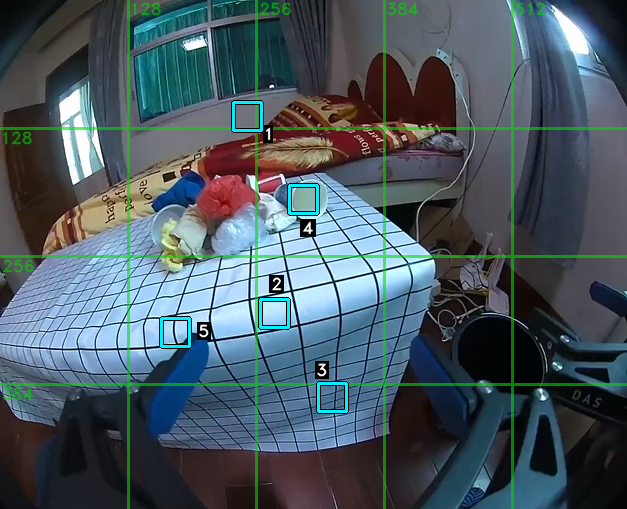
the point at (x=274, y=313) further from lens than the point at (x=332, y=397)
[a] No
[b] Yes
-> [a]
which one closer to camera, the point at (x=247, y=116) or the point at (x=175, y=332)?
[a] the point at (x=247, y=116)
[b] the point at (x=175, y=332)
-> [b]
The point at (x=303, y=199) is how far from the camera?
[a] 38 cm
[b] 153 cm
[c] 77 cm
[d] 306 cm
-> [a]
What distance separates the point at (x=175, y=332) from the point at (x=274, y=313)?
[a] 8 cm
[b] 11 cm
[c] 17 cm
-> [b]
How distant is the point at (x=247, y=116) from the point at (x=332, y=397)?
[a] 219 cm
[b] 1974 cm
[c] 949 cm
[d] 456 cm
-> [a]
